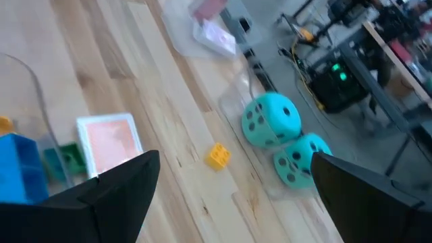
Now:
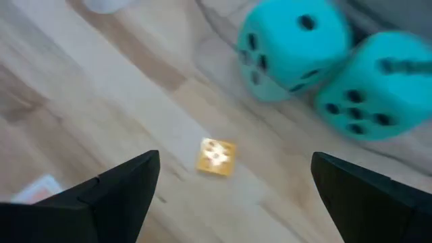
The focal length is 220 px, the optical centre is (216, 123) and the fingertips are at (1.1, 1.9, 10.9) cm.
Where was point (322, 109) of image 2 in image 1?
[276, 161]
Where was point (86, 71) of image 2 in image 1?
[161, 76]
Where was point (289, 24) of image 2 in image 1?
[279, 108]
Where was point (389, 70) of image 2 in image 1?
[314, 149]
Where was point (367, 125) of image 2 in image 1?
[296, 176]
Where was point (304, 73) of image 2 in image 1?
[279, 133]
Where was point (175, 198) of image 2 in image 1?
[187, 168]
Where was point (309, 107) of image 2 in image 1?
[269, 160]
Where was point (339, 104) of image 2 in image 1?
[287, 159]
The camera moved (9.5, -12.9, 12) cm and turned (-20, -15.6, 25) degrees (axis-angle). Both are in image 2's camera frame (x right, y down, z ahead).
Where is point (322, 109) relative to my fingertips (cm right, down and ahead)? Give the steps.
Match in image 1: (276, 161)
Lens distortion: small
With the camera's turn undone = (276, 161) rotated by (20, 15.6, -25) degrees = (343, 37)
Parallax in y = 37 − 109 = -72 px
Pixels from centre = 37 − 123 = -86 px
Depth = (focal length × move down − pixels from centre × move ahead) ÷ parallax = (220 × (-12.9) − (-86) × 12) ÷ (-72) = (-2838 − (-1032)) ÷ (-72) = -1806 ÷ (-72) = 25.1 cm
Right of the camera = (x − centre x) × depth ÷ focal length = (322 − 216) × 25.1 ÷ 220 = 12.1 cm
Down from the camera = (y − centre y) × depth ÷ focal length = (109 − 123) × 25.1 ÷ 220 = -1.6 cm
From the fingertips = (right, down, depth) − fingertips = (12.1, -1.6, 25.1) − (1.1, 1.9, 10.9) = (11.0, -3.5, 14.2) cm
Between the fingers? no
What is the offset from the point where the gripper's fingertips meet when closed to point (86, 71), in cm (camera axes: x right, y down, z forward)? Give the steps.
Match in image 1: (161, 76)
Lens distortion: small
With the camera's turn undone = (161, 76) rotated by (20, 15.6, -25) degrees = (184, 11)
Parallax in x = 184 − 86 = 98 px
Pixels from centre = 184 − 216 = -32 px
Depth = (focal length × move right − pixels from centre × move ahead) ÷ parallax = (220 × 9.5 − (-32) × 12) ÷ 98 = (2090 − (-384)) ÷ 98 = 2474 ÷ 98 = 25.2 cm
Right of the camera ≈ -15.1 cm
Down from the camera ≈ -5.9 cm
From the fingertips = (right, down, depth) − fingertips = (-15.1, -5.9, 25.2) − (1.1, 1.9, 10.9) = (-16.2, -7.8, 14.3) cm
Between the fingers? no
